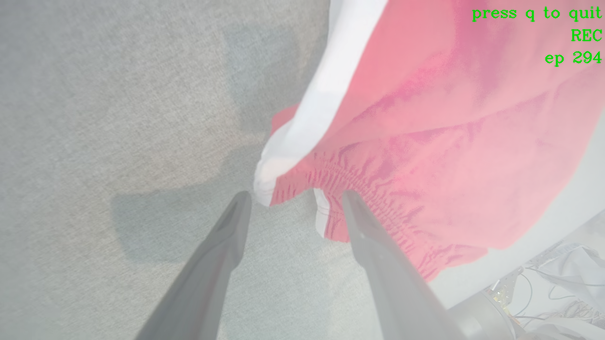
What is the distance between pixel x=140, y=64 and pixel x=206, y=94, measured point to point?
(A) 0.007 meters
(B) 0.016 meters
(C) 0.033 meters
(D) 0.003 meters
C
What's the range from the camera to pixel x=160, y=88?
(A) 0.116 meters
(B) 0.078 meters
A
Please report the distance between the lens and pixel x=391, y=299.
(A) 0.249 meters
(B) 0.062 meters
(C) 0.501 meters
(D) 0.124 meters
B
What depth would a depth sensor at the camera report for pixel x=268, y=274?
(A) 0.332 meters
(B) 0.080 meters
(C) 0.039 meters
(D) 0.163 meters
D
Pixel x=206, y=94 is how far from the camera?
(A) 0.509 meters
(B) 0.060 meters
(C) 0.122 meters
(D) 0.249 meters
C
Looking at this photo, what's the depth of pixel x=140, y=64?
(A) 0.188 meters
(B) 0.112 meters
B
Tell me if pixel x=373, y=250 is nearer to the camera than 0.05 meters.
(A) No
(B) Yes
A
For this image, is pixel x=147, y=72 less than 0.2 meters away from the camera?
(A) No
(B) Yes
B
